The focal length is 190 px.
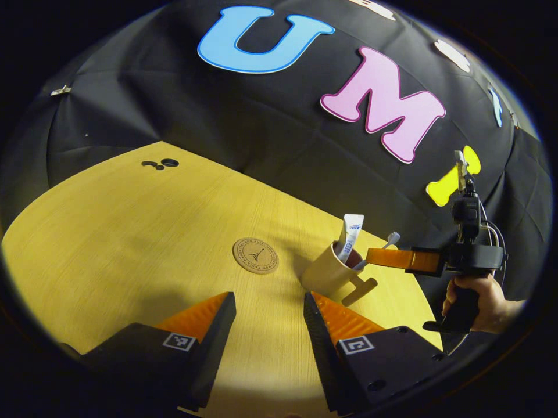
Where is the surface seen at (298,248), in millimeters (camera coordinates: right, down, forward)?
(43, 100, 400)

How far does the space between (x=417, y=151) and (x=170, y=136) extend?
0.821 meters

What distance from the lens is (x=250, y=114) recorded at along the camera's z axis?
45.7 centimetres

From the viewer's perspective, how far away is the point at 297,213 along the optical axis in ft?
1.797

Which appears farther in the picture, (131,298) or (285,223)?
(285,223)

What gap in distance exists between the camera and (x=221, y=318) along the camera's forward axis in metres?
0.097

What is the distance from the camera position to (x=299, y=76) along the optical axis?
0.365 m

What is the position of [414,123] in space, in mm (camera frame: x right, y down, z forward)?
(410, -293, 393)

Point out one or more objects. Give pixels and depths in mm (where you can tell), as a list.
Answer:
- cream cup [329, 273]: 271 mm
- toothbrush [393, 237]
- round brown coaster [256, 255]: 322 mm
- white toothpaste tube [351, 229]: 300 mm
- table [123, 232]: 214 mm

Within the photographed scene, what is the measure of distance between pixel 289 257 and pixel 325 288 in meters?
0.106

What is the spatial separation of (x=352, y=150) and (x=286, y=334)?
1.735 feet

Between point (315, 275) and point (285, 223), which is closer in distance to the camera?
point (315, 275)

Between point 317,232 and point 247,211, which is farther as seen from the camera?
point 317,232

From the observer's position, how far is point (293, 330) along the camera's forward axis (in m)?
0.218

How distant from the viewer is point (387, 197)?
0.579m

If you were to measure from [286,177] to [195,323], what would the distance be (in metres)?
0.546

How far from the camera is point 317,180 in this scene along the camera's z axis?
1.908ft

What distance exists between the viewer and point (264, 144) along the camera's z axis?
522 mm
